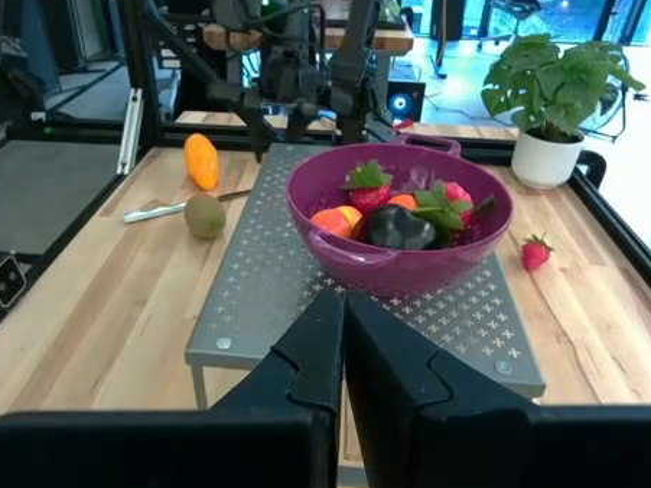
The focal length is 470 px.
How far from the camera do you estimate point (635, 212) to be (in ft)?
8.35

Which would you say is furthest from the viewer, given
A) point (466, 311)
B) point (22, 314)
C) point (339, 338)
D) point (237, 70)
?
point (237, 70)

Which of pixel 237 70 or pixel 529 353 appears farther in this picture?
pixel 237 70

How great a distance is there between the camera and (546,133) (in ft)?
2.40

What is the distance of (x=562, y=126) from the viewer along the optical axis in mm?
649

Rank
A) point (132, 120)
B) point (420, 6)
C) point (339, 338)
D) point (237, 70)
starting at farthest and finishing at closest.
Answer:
1. point (420, 6)
2. point (237, 70)
3. point (132, 120)
4. point (339, 338)

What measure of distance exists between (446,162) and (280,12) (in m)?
0.30

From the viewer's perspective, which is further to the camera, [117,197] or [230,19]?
[117,197]

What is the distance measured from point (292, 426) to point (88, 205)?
0.72 meters

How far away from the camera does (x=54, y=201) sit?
7.796 feet

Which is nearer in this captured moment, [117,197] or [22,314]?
[22,314]

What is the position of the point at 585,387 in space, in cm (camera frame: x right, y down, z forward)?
(24.1, 13.3, 44.6)

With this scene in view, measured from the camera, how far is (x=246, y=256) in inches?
14.49

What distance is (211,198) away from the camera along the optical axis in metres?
0.61

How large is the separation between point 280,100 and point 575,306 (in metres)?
0.42

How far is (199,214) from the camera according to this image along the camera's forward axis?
592 millimetres

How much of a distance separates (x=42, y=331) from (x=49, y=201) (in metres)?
2.25

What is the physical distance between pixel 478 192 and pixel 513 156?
0.52 metres

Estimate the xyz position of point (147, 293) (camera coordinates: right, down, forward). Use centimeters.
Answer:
(-19.8, 5.5, 51.8)

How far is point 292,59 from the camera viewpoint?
1.856 feet

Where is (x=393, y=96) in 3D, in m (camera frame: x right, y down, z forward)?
(0.359, -0.788, 2.501)

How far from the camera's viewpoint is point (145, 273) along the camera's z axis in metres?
0.55

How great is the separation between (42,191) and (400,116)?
78.02 inches
